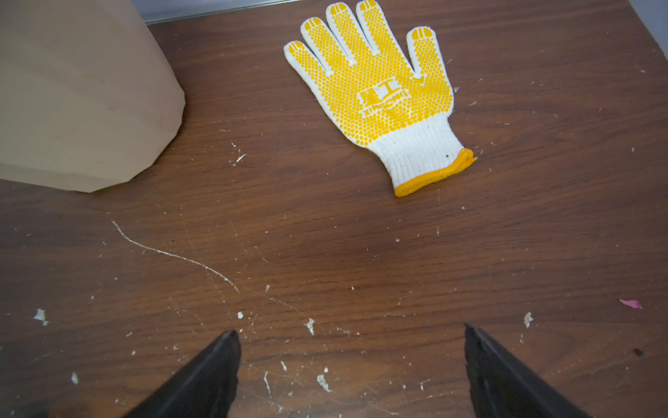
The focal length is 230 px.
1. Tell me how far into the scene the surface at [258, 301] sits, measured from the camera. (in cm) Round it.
The depth of the surface at [258, 301] is 19 centimetres.
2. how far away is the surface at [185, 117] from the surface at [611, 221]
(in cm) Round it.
The distance from the surface at [611, 221] to the surface at [185, 117] is 40 centimetres.
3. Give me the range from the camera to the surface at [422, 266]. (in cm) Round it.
Relative to the camera, the surface at [422, 266] sits at a depth of 19 centimetres.
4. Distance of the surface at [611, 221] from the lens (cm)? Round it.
The z-distance from the camera to the surface at [611, 221] is 19 centimetres.
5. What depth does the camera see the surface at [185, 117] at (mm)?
Measured from the camera, the surface at [185, 117] is 239 millimetres away.
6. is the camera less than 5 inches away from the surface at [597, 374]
Nope.
